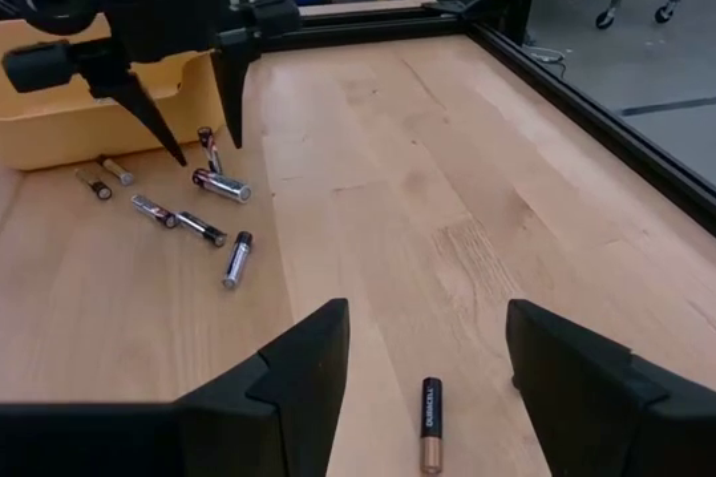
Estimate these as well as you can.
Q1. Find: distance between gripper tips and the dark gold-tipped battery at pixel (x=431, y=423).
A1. 11.9 cm

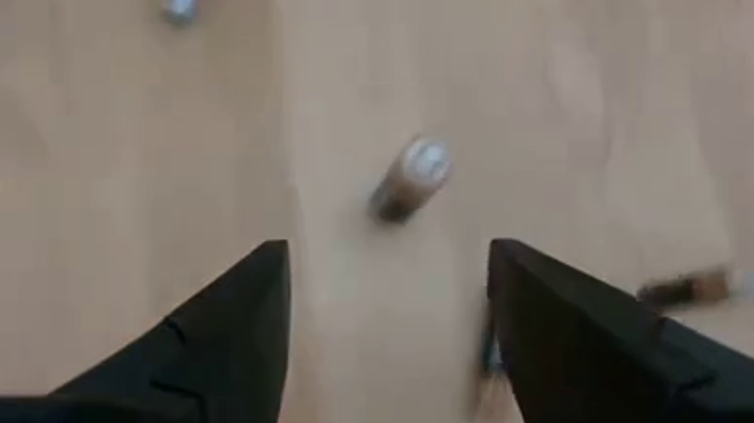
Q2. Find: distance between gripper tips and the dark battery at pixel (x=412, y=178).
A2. 5.5 cm

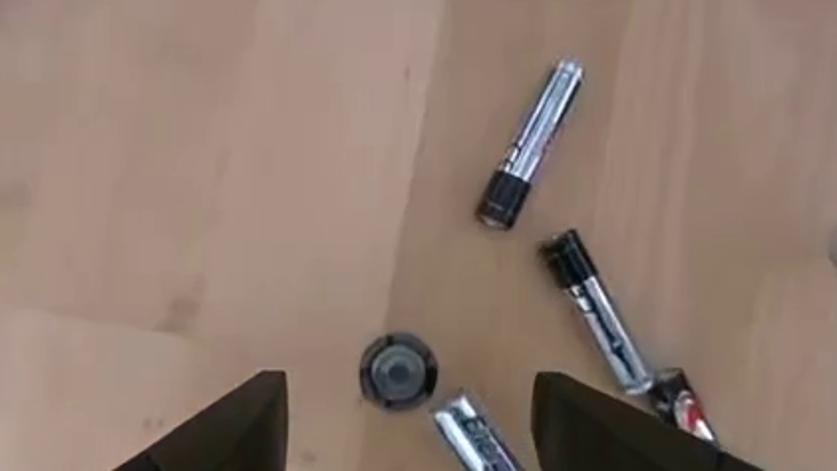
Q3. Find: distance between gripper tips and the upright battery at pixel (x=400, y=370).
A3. 4.2 cm

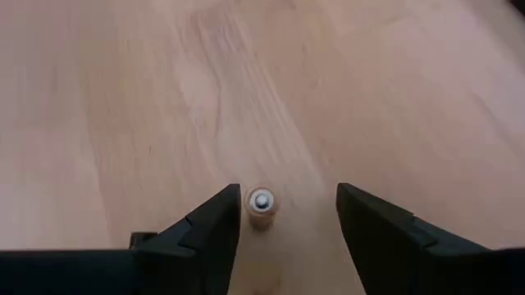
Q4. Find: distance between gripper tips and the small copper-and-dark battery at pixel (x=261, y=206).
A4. 1.4 cm

